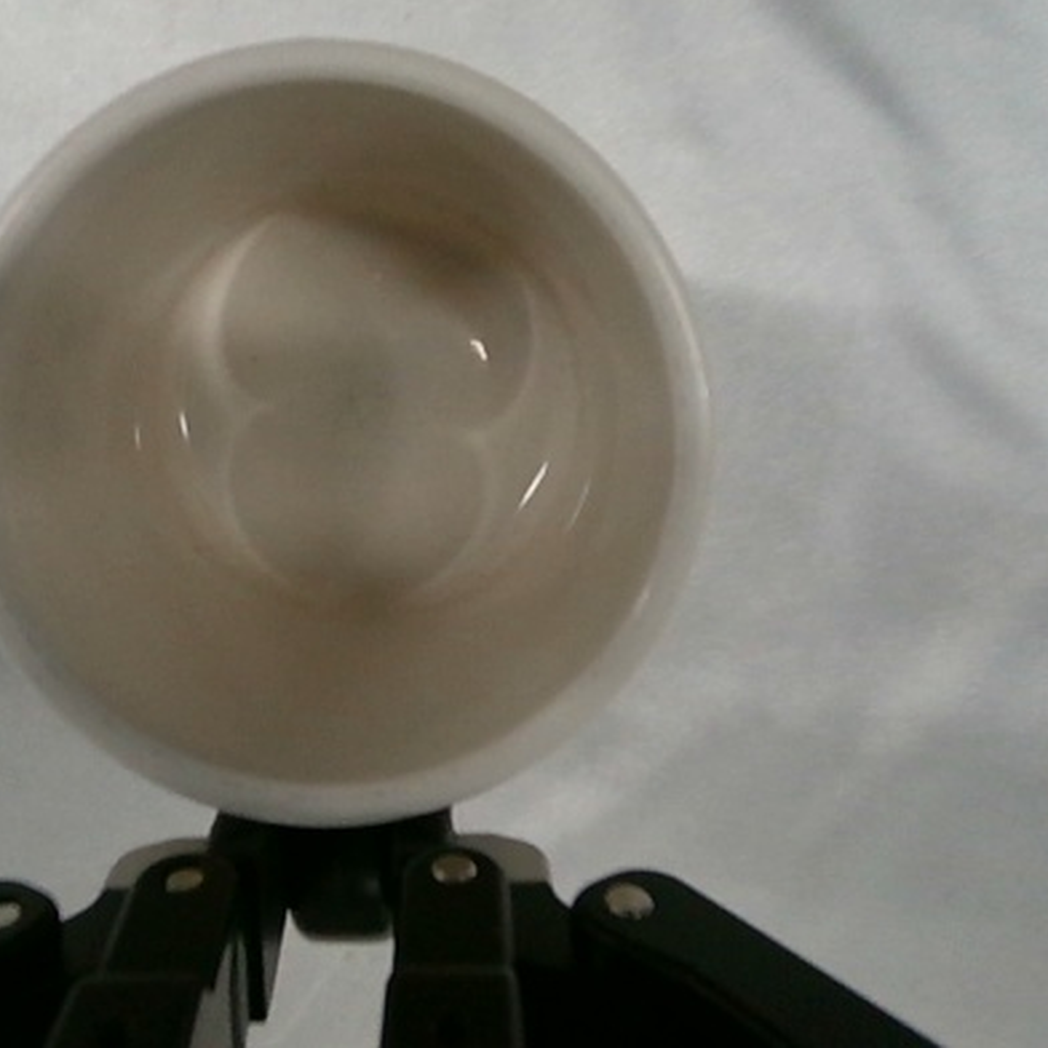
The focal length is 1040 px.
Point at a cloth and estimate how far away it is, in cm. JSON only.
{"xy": [907, 38], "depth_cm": 24.3}
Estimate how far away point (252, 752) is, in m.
0.137
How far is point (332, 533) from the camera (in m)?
0.198
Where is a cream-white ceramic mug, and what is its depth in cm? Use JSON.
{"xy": [327, 394], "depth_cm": 19.7}
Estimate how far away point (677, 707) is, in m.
0.261
